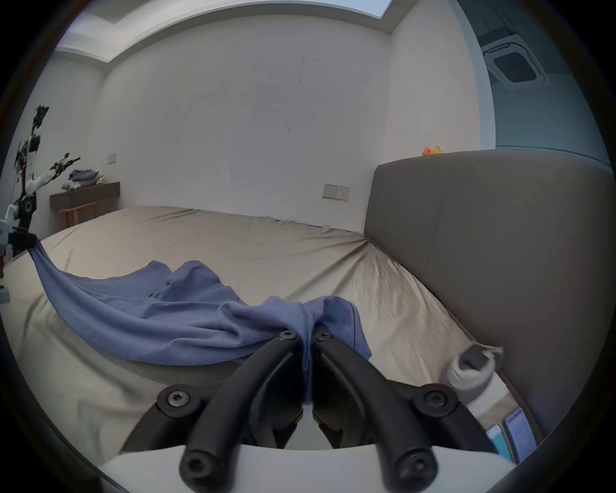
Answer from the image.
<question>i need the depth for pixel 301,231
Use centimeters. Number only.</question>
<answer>105.6</answer>
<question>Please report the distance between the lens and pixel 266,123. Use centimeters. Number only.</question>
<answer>102.0</answer>
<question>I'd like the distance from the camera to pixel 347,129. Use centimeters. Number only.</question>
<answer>105.6</answer>
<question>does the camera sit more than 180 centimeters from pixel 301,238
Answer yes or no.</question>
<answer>No</answer>
